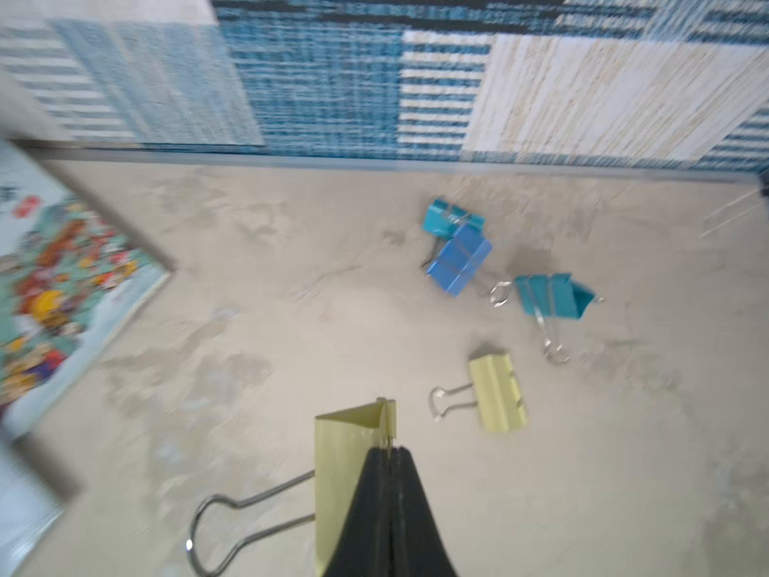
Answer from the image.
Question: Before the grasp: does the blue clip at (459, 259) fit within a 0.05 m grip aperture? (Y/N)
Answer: Y

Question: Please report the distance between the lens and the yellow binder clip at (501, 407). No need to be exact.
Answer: 0.25 m

